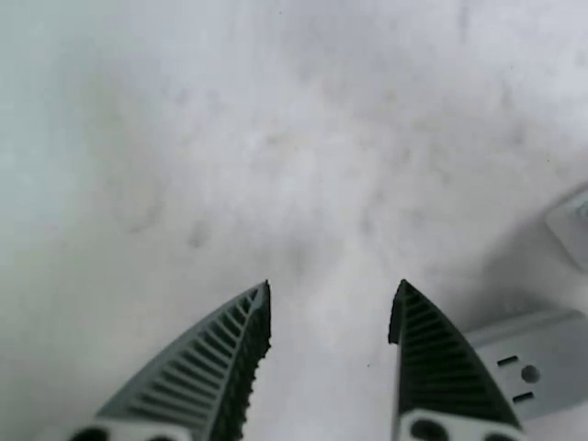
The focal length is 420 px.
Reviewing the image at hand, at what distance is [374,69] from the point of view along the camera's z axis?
15.1 centimetres

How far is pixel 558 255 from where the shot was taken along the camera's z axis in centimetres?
14.1

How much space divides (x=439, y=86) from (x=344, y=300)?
0.083 meters

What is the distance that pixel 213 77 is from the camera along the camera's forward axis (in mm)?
158

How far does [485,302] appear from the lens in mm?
143

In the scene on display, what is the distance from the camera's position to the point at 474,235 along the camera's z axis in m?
0.144

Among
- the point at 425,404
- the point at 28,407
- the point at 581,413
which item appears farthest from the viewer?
the point at 28,407

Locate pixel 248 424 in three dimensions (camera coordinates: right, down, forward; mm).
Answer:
(-13, 75, 150)

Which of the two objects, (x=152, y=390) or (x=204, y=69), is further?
(x=204, y=69)

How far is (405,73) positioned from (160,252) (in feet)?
0.362

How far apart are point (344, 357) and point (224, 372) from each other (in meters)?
0.068

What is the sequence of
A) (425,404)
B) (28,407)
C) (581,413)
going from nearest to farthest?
(425,404), (581,413), (28,407)

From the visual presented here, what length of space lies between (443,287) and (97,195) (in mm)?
131

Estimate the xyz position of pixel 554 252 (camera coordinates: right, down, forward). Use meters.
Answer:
(0.091, 0.012, 0.142)

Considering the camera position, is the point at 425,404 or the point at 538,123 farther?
the point at 538,123

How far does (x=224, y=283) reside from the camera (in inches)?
6.04

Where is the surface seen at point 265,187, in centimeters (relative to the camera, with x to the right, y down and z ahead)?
(-0.7, -1.0, 15.3)

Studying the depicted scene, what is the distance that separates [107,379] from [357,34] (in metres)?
0.158

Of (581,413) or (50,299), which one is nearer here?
(581,413)

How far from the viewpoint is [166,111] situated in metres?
0.159

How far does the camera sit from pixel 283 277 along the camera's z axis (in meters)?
0.151

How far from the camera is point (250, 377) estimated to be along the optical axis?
10.3 centimetres
